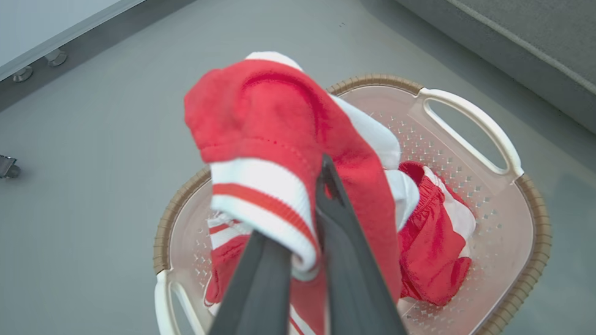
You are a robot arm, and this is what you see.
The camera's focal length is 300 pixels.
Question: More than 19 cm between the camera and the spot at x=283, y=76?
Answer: no

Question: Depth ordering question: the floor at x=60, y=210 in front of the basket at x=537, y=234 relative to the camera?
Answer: no

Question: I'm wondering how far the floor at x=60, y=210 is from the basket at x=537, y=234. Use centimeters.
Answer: 60.6 cm

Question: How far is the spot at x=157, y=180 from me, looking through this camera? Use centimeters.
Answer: 46.4 cm

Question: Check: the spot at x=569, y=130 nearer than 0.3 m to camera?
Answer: no

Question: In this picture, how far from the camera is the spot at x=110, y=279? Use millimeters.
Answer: 411 mm

